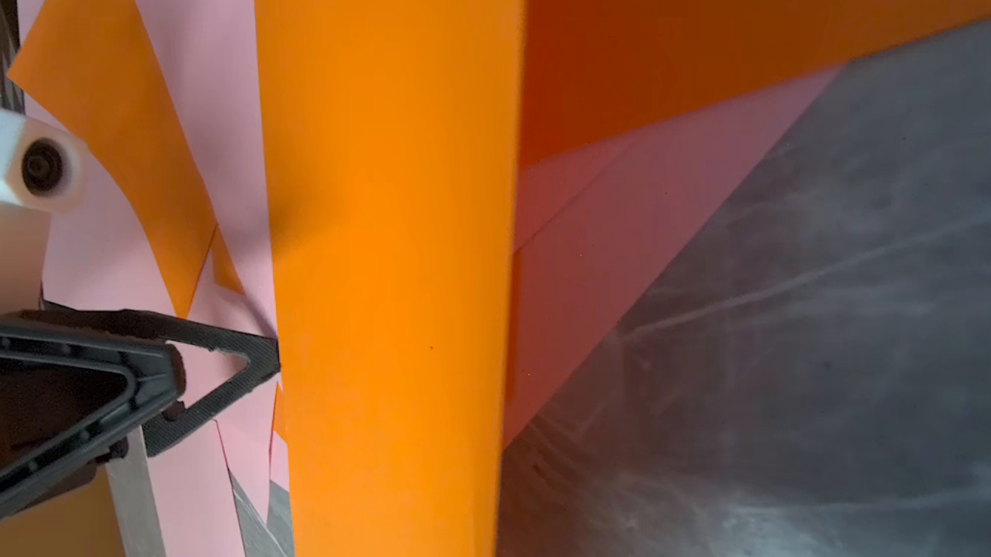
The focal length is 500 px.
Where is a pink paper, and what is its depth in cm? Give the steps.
Pixel: (593, 260)
Opposite edges: (589, 183), (673, 257)
Size in pixels = √((673 − 589)² + (257 − 183)²) = 112 px
Actual size ≈ 2.5 cm
Depth = focal length × actual size / size in pixels = 500 × 2.5 / 112 = 11.2 cm
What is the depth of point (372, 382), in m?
0.186
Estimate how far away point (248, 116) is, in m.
0.220
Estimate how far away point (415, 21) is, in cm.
14.1
